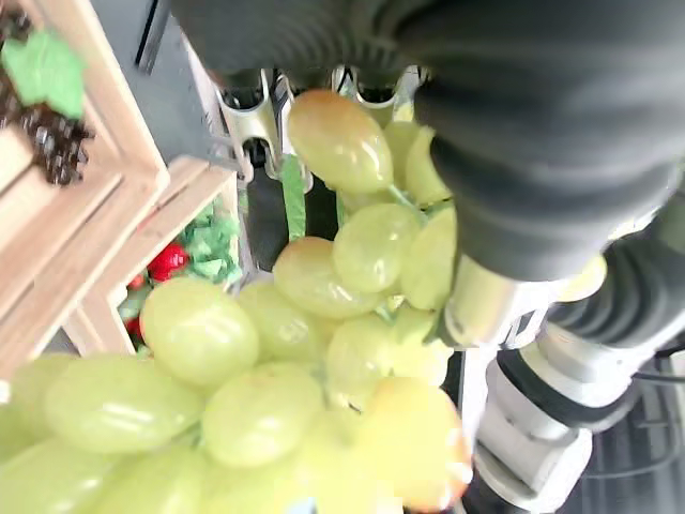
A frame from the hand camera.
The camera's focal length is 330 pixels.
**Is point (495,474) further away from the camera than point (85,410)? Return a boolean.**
True

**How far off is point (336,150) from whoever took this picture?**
Around 0.091m.

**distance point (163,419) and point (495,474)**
Around 0.213m.

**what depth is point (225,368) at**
Around 0.083m.

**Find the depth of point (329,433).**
Around 0.089m.

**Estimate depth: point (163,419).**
Around 0.076m.

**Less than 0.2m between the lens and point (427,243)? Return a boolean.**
True

